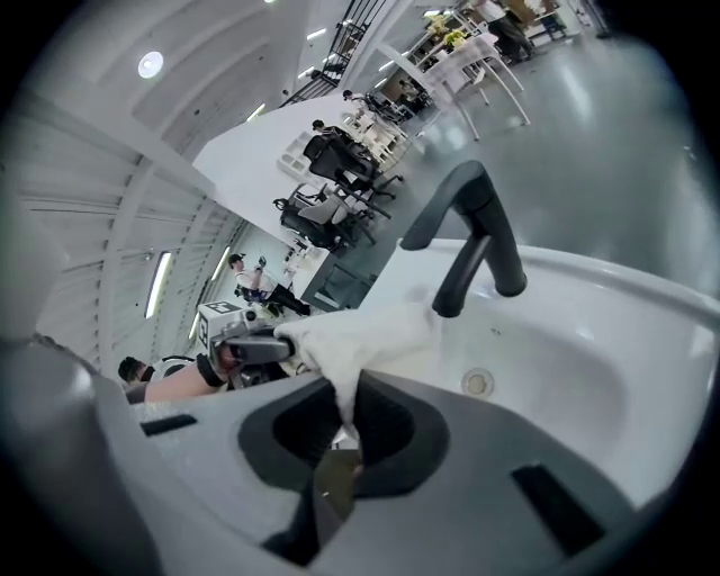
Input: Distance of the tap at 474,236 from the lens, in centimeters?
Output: Somewhere near 13.7 cm.
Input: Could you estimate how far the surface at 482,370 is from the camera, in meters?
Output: Approximately 0.241 m.
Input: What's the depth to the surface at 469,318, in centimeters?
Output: The surface at 469,318 sits about 23.7 cm away.
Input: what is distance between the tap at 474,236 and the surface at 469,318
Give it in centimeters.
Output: Close to 15.9 cm.
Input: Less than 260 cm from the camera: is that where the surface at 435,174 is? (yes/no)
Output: yes
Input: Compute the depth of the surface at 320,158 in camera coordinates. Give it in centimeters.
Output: Roughly 156.9 cm.
